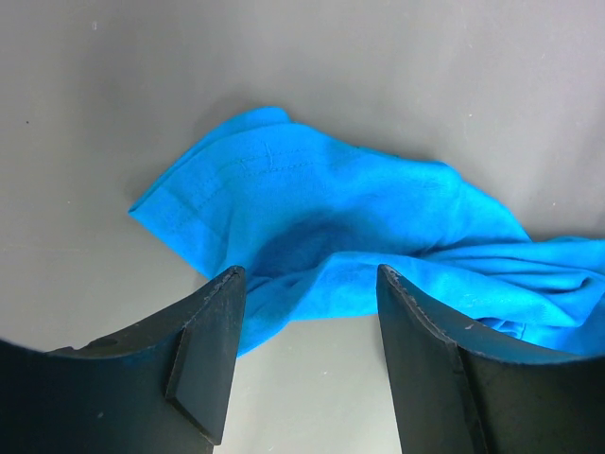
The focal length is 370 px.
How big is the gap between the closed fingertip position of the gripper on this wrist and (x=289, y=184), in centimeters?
3.9

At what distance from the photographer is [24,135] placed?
144 mm

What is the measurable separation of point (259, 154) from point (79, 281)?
0.333ft

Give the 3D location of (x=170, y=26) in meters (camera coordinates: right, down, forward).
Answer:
(-0.056, -0.083, 0.151)

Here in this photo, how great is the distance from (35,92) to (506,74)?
0.783ft

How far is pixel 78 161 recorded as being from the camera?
0.153m

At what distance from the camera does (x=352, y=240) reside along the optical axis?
0.196 meters

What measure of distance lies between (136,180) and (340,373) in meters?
0.170

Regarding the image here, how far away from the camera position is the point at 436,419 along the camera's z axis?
0.077 meters

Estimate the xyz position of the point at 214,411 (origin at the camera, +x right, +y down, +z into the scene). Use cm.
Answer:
(-2.6, 5.2, 10.4)

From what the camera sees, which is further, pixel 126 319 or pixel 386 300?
pixel 126 319

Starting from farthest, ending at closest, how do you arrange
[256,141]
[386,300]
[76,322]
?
1. [76,322]
2. [256,141]
3. [386,300]

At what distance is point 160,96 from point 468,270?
0.618 ft

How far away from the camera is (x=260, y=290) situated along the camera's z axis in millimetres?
177

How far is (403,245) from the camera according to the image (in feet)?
0.675

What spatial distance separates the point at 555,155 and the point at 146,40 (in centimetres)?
25.9

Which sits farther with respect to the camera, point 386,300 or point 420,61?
point 420,61

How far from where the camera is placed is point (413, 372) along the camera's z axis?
9.4 cm

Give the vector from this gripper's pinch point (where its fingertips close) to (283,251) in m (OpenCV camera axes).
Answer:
(-0.013, -0.007, 0.034)

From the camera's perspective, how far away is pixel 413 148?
0.686 feet

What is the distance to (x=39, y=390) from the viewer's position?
4.3 cm

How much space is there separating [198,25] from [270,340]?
0.164m

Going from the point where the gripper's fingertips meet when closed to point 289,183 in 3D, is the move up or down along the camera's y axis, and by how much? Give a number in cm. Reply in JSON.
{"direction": "up", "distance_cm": 3.8}

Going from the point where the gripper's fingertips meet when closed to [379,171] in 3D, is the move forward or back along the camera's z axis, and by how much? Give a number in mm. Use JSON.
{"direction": "forward", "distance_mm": 24}

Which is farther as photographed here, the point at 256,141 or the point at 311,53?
the point at 311,53

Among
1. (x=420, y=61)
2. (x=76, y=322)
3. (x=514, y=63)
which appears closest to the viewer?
(x=76, y=322)

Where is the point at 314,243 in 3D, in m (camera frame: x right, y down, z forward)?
(0.004, 0.008, 0.190)
